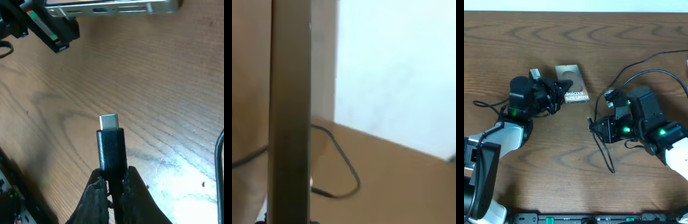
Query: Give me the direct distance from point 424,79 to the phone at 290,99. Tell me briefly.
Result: The vector from point 424,79 to the phone at 290,99 has a length of 60.5cm.
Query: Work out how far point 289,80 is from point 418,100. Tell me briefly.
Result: Between point 289,80 and point 418,100, the distance is 68.1cm.
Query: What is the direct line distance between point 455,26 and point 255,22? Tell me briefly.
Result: The segment joining point 455,26 and point 255,22 has a length of 33.5cm.
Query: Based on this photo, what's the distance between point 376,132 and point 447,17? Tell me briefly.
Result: The vector from point 376,132 to point 447,17 has a length of 53.4cm.
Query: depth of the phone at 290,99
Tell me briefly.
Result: From where the picture was taken, the phone at 290,99 is about 6.6cm away.
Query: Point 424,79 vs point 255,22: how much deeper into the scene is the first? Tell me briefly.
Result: Depth-wise, point 424,79 exceeds point 255,22 by 38.0cm.
